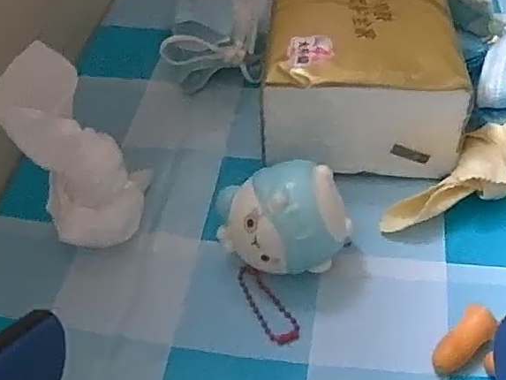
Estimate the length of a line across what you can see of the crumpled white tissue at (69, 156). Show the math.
True size ~ 9.2 cm
Opposite edges: (7, 69), (128, 240)
Size in the image = sqrt((128 - 7)**2 + (240 - 69)**2) = 209 px
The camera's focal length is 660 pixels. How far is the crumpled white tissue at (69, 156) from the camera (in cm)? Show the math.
Distance from the camera = focal length * true size / size in the image = 660 * 9.2 / 209 = 29.1 cm
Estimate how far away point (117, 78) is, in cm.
38.8
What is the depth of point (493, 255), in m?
0.293
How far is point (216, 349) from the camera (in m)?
0.259
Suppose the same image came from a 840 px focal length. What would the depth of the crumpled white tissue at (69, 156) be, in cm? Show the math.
Distance from the camera = focal length * true size / size in the image = 840 * 9.2 / 209 = 37.0 cm
